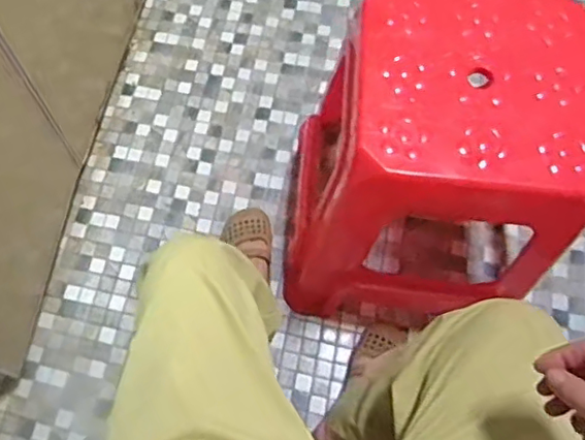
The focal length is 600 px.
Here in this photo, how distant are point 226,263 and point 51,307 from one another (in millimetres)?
545

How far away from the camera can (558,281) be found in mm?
1132

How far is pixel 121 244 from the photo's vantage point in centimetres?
113.6

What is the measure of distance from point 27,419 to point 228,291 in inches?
23.14

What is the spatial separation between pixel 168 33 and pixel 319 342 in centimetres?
74.6

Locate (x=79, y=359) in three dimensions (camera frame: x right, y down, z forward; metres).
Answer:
(-0.377, 0.246, 1.055)

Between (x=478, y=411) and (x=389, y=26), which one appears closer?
(x=478, y=411)

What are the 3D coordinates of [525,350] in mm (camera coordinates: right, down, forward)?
(235, 131, 661)

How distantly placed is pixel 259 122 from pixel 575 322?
678mm

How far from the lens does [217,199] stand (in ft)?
3.84

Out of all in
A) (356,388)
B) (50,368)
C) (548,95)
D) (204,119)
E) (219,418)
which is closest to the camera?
(219,418)

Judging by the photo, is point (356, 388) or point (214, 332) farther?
point (356, 388)

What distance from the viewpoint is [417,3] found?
789 mm

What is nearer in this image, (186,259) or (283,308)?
(186,259)

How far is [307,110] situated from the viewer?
1249mm

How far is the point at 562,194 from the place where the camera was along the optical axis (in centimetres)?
71.8

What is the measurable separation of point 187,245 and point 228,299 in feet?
0.25

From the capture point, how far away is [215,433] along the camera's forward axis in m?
0.58

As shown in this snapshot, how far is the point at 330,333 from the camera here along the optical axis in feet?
3.64

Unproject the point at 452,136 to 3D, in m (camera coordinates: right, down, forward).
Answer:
(0.184, -0.099, 0.722)

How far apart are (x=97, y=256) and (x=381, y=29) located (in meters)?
0.68

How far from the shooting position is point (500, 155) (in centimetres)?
72.3

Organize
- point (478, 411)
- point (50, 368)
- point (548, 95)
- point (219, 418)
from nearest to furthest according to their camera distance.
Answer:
point (219, 418) < point (478, 411) < point (548, 95) < point (50, 368)
